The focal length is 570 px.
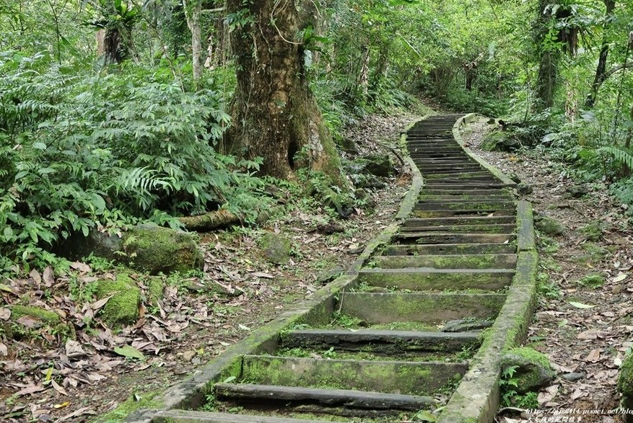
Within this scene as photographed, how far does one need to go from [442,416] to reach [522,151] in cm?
1260

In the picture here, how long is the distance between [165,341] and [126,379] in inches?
24.6

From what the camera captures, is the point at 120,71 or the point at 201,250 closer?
the point at 201,250

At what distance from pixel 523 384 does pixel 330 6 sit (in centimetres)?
819

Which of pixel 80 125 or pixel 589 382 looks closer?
pixel 589 382

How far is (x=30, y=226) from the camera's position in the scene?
4.72 m

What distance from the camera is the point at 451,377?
3.67 metres

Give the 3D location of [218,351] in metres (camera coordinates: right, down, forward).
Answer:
(-0.75, 1.07, 4.39)

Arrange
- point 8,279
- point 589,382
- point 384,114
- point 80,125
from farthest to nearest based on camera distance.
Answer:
1. point 384,114
2. point 80,125
3. point 8,279
4. point 589,382

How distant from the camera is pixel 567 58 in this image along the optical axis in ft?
50.0

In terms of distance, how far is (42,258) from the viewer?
471cm

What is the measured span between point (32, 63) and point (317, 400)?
475cm

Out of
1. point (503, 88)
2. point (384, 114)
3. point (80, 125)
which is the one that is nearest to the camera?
point (80, 125)

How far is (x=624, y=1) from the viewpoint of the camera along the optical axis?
9.09 metres

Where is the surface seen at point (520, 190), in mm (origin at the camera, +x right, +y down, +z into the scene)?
(3509, -360, 9735)

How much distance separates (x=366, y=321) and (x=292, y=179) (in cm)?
368

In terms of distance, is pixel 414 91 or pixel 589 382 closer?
pixel 589 382

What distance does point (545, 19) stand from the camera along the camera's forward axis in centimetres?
1532

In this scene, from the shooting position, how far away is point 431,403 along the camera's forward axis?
3305mm

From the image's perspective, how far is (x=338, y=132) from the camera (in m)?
13.2

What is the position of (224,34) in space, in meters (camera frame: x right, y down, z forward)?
(-1.68, -3.25, 10.52)

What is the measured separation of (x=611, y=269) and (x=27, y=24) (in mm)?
9224

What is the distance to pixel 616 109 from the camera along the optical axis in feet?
30.3
